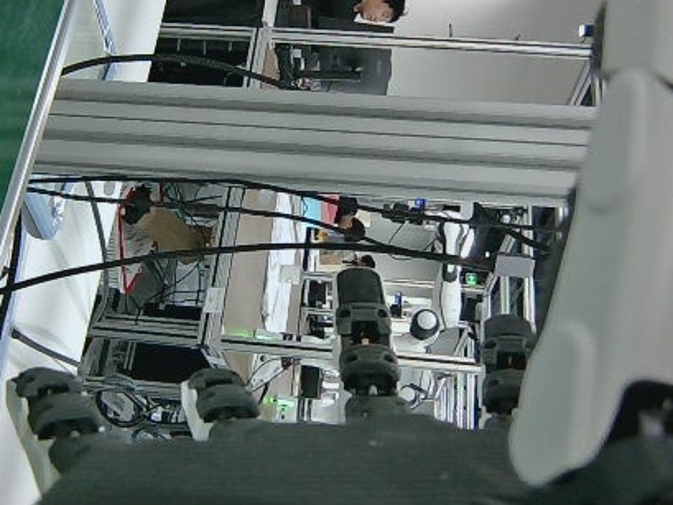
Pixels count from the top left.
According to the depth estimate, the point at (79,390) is 27.5 centimeters from the camera.
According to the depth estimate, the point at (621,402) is 12.1 centimeters from the camera.
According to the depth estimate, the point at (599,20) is 14.6 centimeters from the camera.
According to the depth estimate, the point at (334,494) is 12.9 centimeters from the camera.
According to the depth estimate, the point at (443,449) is 15.1 centimeters from the camera.
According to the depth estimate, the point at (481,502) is 12.8 centimeters from the camera.
